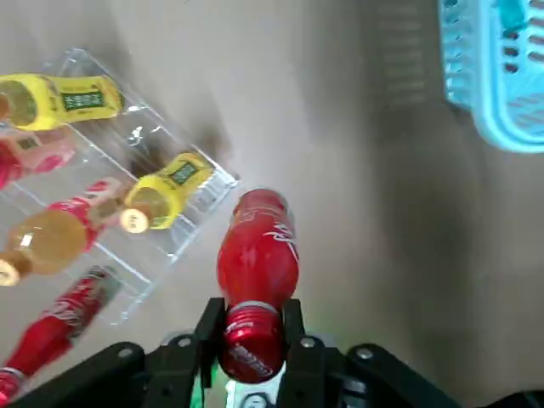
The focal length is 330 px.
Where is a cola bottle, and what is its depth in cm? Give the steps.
Pixel: (257, 252)
Edges: (219, 286), (295, 286)
Span in the image = 295 − 219 = 76 px
True span ≈ 4.1 cm
Distance = focal length × true span ÷ span in the image = 330 × 4.1 ÷ 76 = 17.8 cm
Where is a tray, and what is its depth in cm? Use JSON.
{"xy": [180, 246], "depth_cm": 60.8}
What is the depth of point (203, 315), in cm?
13.1
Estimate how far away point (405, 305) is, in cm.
62.5
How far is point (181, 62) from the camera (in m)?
0.496
